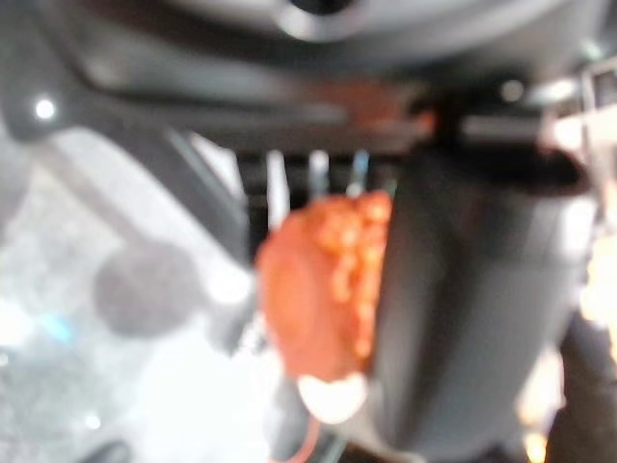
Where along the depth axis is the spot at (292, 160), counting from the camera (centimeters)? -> The spot at (292, 160) sits about 13.3 cm away.
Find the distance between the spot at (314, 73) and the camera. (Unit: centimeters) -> 4.6 cm, roughly.
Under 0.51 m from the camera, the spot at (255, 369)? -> no
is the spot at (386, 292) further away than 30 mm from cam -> yes
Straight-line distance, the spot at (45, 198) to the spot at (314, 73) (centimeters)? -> 61.6 cm or so.
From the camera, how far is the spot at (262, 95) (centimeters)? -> Estimated at 5.1 cm.
